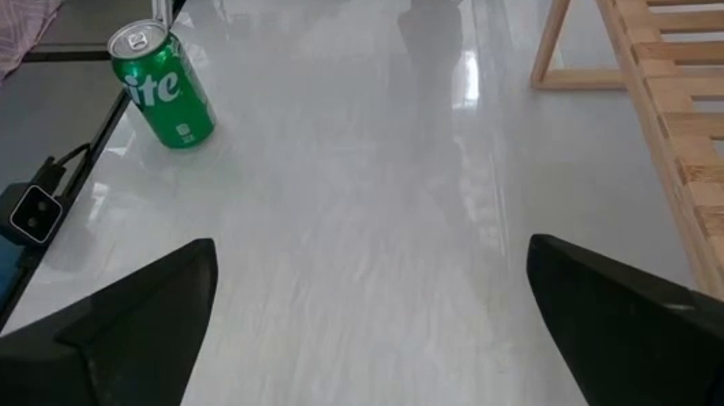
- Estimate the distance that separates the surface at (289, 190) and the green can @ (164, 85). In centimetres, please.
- 15.4 cm.
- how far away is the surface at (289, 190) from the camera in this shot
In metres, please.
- 0.436 m.
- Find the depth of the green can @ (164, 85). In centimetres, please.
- 39.8 cm.
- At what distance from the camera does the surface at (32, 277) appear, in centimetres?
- 39.6 cm.
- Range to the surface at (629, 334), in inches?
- 3.1 in.
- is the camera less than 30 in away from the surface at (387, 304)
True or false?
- True.
